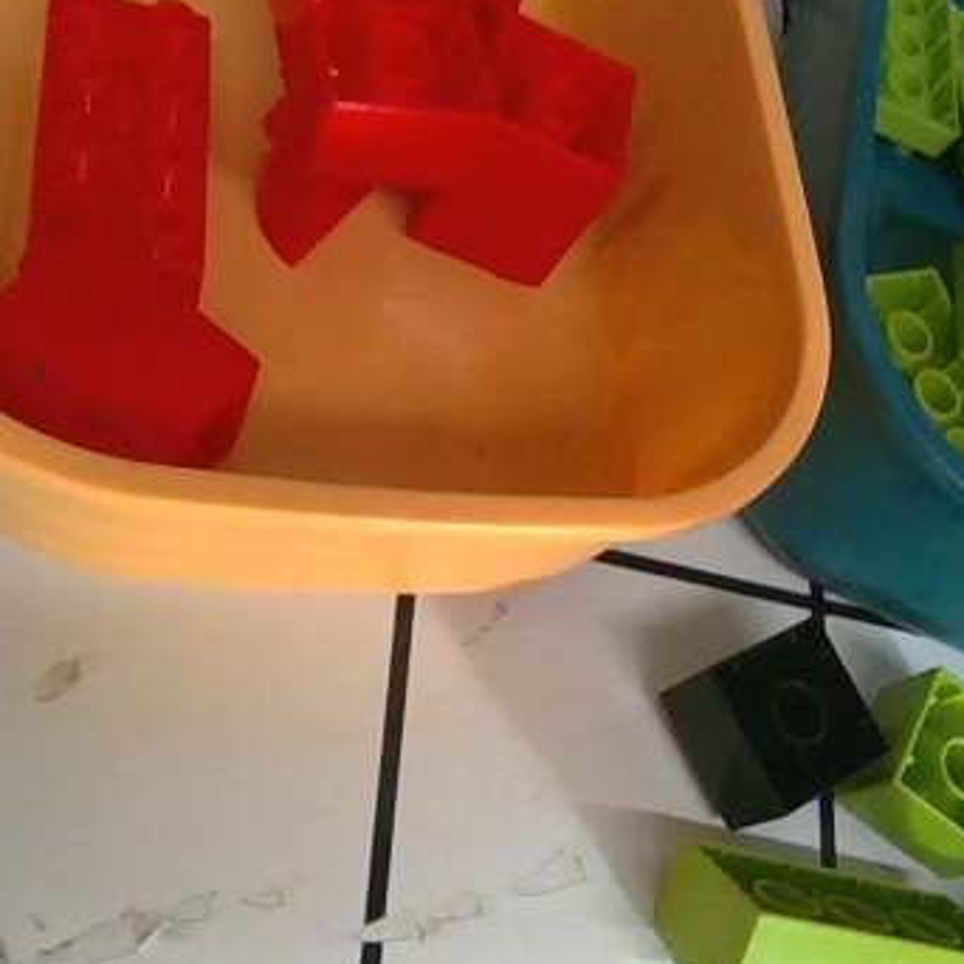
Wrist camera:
Query: If the small lime brick near (945, 770) and the black brick near (770, 720) traded places in a tray, with the small lime brick near (945, 770) moving to where the black brick near (770, 720) is, which way in the image would the small lime brick near (945, 770) move, left or right?
Result: left
Query: If the picture were mirrored horizontally, on which side of the small lime brick near (945, 770) would the black brick near (770, 720) show up, left or right?
Result: right
